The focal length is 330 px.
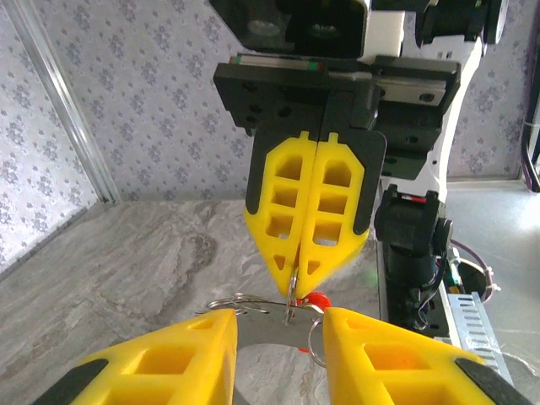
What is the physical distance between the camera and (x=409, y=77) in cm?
13.5

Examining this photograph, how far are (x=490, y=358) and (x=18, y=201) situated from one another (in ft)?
2.94

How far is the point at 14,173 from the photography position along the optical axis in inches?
28.02

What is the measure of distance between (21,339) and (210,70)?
23.46 inches

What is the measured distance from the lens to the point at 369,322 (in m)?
0.08

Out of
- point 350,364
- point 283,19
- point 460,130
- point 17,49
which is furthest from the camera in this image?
point 17,49

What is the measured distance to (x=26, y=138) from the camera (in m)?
0.74

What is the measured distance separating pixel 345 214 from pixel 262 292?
407 millimetres

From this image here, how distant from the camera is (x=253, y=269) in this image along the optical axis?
0.56m

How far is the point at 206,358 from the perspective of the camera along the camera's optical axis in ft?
0.21

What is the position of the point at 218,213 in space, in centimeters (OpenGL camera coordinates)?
(-12.5, -2.2, -73.9)

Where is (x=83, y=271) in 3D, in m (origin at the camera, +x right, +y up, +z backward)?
(-0.363, -0.130, -0.627)

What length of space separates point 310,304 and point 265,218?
3.8 cm

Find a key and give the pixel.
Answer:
(316,298)

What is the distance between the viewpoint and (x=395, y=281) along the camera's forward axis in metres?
0.46

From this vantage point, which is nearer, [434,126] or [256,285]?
[434,126]

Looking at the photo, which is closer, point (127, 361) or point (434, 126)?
point (127, 361)

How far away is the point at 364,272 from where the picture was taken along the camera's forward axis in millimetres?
514
